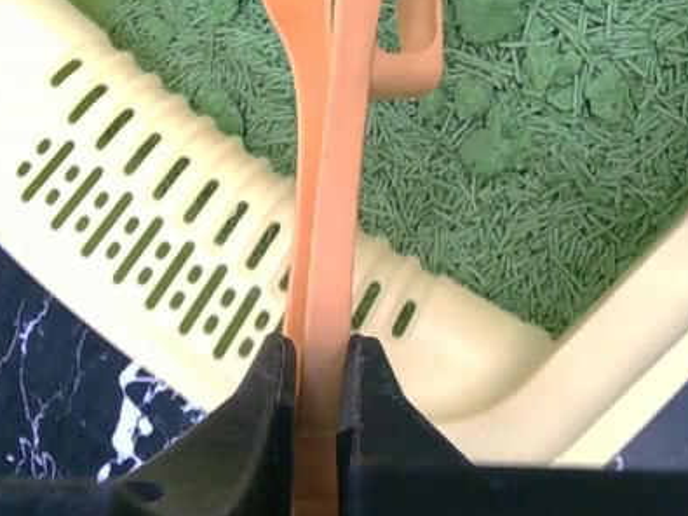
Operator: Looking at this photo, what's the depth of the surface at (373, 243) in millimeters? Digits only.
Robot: 234
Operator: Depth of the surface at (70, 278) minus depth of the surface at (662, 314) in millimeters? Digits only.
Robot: 61
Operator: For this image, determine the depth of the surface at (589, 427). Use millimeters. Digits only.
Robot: 208
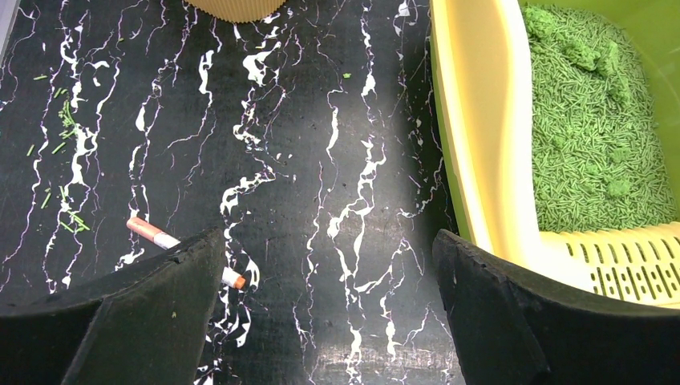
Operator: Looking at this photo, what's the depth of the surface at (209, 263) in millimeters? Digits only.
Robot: 133
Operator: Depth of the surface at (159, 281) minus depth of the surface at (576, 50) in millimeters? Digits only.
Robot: -266
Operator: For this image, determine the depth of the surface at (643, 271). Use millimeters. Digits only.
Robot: 269
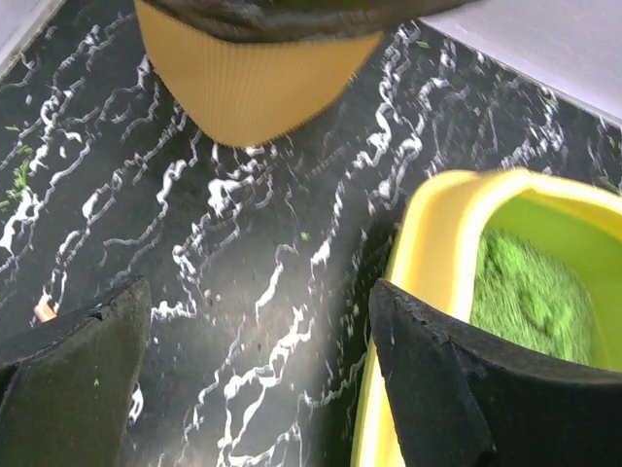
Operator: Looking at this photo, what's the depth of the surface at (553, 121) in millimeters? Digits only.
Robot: 595
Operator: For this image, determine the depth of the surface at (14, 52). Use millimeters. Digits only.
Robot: 414
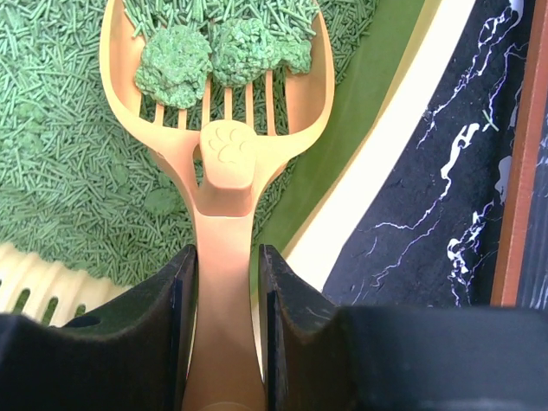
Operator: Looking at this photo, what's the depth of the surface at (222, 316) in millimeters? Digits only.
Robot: 120
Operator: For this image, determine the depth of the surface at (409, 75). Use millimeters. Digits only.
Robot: 129
